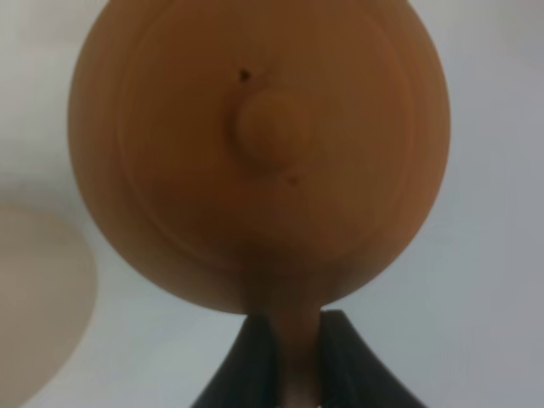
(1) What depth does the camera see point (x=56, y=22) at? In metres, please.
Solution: approximately 0.202 metres
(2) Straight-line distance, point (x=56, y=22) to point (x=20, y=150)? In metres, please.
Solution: approximately 0.053 metres
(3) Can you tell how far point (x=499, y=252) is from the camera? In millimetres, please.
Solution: approximately 303 millimetres
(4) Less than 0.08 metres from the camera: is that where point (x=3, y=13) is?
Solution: no
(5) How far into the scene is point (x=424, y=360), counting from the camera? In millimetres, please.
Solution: approximately 338 millimetres
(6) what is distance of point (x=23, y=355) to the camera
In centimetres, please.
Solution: approximately 25.1 centimetres
